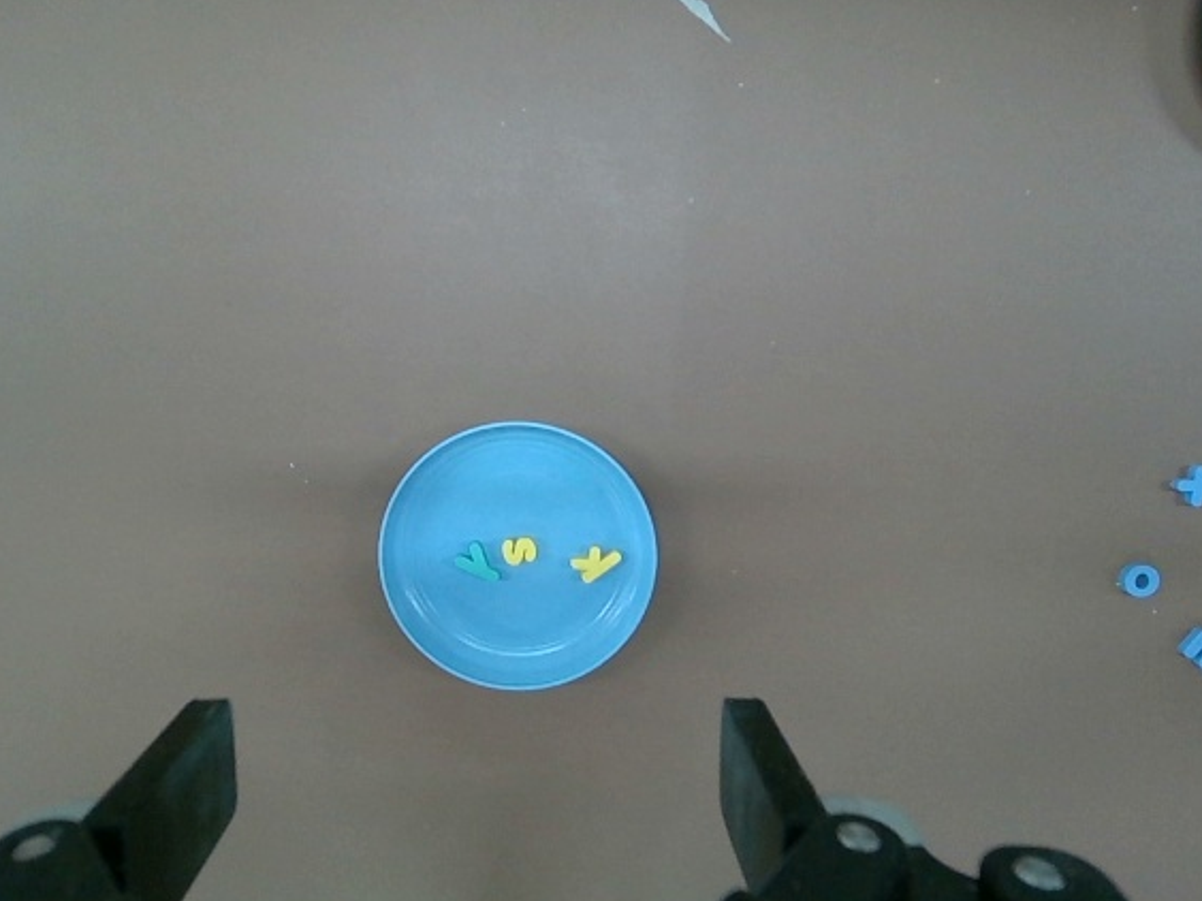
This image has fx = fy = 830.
- Please work out how wide the blue plate is. No need to be exact. Tell me briefly.
- Probably around 20 centimetres.
